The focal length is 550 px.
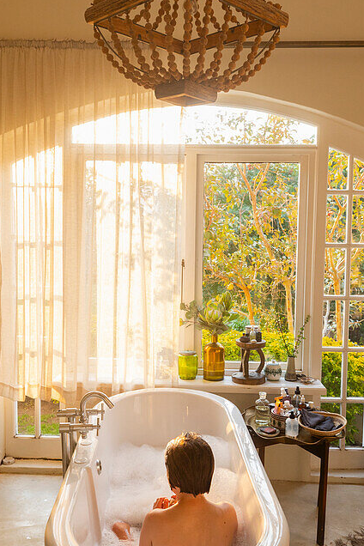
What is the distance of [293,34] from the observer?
309 cm

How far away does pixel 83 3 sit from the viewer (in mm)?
3128

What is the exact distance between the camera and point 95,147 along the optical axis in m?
3.11

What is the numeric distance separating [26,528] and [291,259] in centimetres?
208

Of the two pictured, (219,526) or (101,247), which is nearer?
(219,526)

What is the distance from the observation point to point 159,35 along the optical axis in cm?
134

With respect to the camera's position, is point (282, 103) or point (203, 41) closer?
point (203, 41)

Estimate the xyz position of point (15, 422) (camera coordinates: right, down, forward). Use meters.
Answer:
(-1.05, 0.95, 3.52)

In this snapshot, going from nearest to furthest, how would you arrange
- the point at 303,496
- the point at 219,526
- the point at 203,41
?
the point at 203,41 → the point at 219,526 → the point at 303,496

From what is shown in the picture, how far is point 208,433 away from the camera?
9.46ft

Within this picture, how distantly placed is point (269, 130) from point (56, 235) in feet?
4.70

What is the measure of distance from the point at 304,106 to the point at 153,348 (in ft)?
5.40

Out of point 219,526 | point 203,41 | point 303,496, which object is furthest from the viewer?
point 303,496

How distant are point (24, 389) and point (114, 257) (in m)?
0.95

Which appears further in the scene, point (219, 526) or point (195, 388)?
point (195, 388)

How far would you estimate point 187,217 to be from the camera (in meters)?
3.43

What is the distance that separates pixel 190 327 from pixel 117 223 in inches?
32.7

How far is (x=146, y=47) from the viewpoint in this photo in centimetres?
301

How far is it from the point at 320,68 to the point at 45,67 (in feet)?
5.15

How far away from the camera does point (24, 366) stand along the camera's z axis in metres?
3.24

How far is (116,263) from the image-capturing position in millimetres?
3118

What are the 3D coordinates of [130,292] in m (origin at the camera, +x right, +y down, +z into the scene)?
(-0.29, 0.11, 3.15)

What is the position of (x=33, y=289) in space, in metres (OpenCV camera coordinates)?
(-0.85, 0.10, 3.18)
